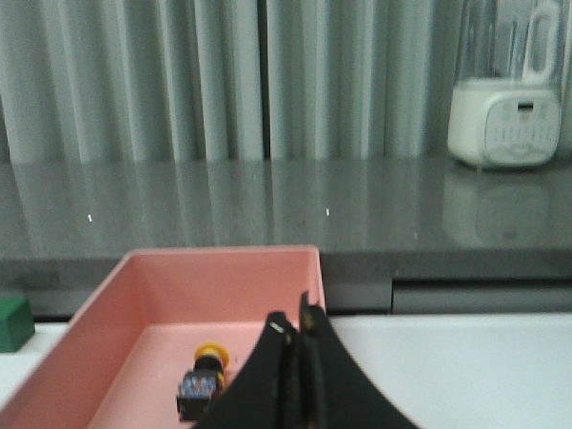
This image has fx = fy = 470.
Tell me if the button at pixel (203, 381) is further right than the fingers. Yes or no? no
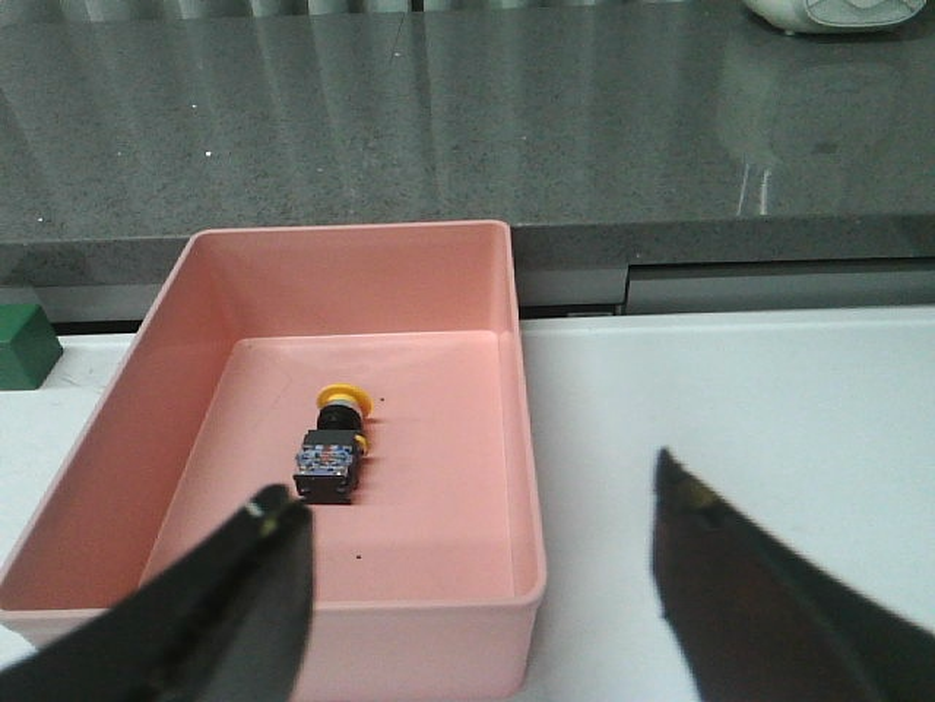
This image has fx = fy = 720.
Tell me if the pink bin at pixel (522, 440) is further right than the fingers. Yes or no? yes
